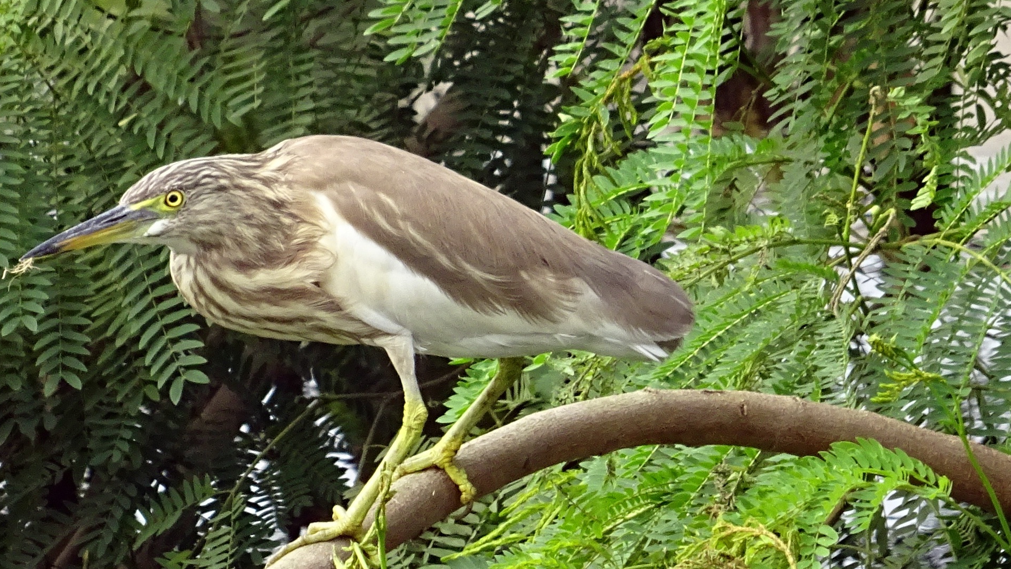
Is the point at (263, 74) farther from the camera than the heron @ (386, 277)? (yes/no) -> Yes.
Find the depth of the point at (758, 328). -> Close to 1.20m.
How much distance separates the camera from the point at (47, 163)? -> Depth: 1.38m.
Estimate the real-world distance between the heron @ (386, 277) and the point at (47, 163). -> The distance is about 0.35m.
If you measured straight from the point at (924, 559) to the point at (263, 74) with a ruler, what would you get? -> Roughly 0.57m.
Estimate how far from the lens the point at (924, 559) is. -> The camera is 1.26m from the point at (924, 559).
